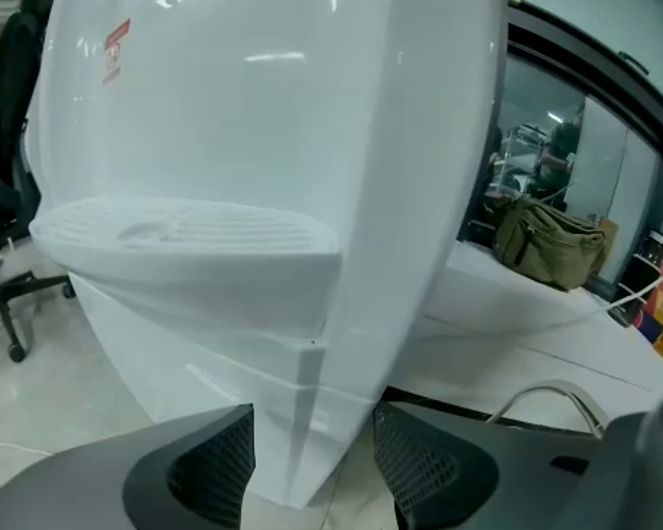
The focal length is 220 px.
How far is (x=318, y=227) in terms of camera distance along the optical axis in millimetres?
78

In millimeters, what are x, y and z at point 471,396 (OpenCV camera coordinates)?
(317, 279, 387)

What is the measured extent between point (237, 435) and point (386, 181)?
0.094 m

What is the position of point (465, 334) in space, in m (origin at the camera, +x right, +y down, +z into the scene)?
(0.249, 0.120, 0.355)

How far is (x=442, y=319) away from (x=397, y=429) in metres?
0.344

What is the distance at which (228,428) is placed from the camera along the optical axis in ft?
0.184

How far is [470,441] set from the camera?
0.040 metres

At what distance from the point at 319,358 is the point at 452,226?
0.191 feet

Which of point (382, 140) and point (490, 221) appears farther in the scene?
point (490, 221)

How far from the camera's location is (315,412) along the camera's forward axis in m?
0.082

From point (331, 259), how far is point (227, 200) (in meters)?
0.056

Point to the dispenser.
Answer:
(256, 114)

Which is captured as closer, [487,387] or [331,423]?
[331,423]

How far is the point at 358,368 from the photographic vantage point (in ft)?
0.229

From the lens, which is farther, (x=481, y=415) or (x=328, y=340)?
(x=481, y=415)

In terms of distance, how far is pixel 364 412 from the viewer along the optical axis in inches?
3.05

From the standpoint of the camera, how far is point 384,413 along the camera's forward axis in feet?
0.244

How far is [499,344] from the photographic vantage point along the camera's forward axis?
13.43 inches
